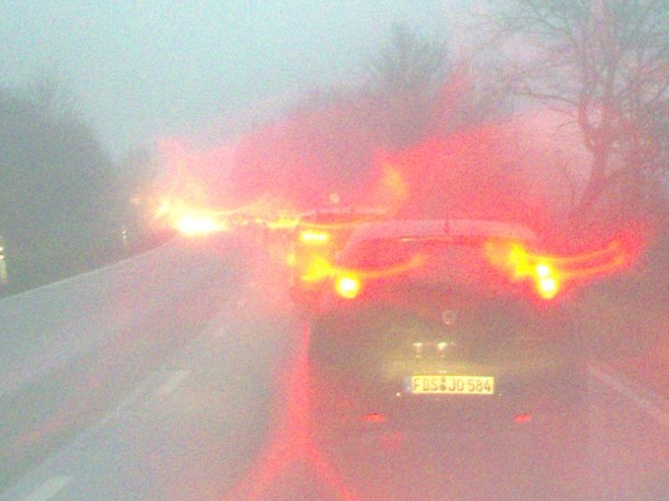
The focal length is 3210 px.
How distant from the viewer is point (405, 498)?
1777cm

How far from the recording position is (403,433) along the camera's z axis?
1772cm

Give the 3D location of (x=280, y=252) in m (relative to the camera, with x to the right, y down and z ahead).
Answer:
(-0.79, 0.04, 46.24)

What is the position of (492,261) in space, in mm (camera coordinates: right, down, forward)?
(887, 59, 17938)

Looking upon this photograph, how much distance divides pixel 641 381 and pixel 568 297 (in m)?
0.65

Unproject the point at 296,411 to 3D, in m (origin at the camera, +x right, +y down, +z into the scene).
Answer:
(-0.21, 0.89, 17.73)

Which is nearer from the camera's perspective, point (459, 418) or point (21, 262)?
point (459, 418)

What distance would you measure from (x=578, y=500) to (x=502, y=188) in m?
1.77

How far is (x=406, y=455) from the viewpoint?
58.2ft

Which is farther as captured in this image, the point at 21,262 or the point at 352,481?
the point at 21,262

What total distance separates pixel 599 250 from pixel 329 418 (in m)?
1.77

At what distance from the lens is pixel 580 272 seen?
17844 millimetres

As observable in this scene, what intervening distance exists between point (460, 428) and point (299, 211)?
28.5m

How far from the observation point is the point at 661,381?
683 inches

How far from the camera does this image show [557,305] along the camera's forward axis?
17725 mm

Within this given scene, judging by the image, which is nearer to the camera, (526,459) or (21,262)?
(526,459)

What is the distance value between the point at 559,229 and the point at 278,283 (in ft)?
93.6

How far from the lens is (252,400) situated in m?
17.7

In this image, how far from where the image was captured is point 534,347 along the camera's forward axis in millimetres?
17735

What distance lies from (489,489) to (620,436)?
0.78m

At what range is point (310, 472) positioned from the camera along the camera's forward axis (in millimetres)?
17644
